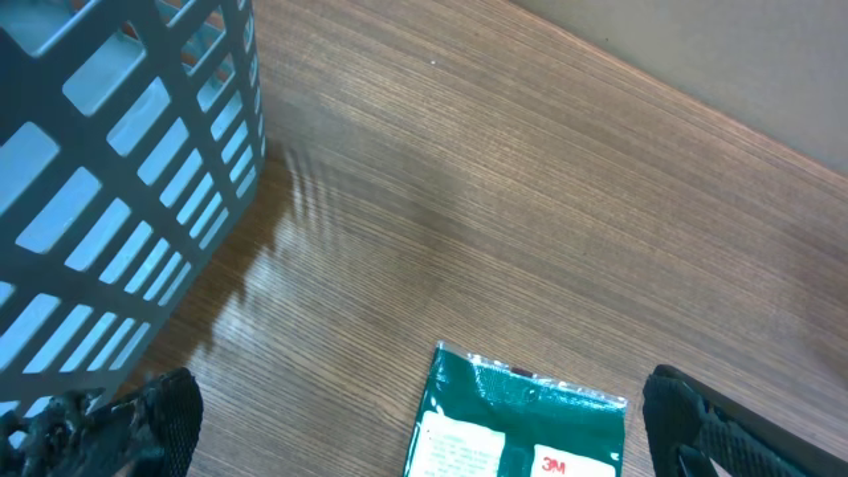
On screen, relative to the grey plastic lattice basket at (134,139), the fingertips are lower.
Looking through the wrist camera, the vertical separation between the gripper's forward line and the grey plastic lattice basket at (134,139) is 3.9 cm up.
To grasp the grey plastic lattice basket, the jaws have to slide left.
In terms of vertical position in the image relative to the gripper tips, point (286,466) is further down.
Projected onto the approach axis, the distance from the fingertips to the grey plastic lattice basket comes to 7.5 cm.
